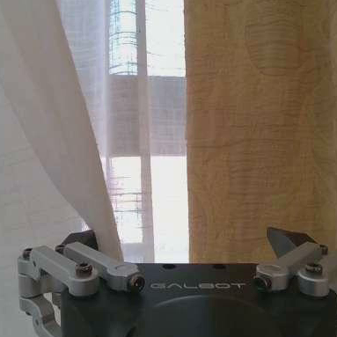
The heavier tan drape at (305, 99) is at a depth of 409 millimeters.
Point (234, 39) is at a depth of 425 millimeters.
Point (252, 100) is at a depth of 412 millimeters.
Point (200, 110) is at a depth of 436 millimeters.
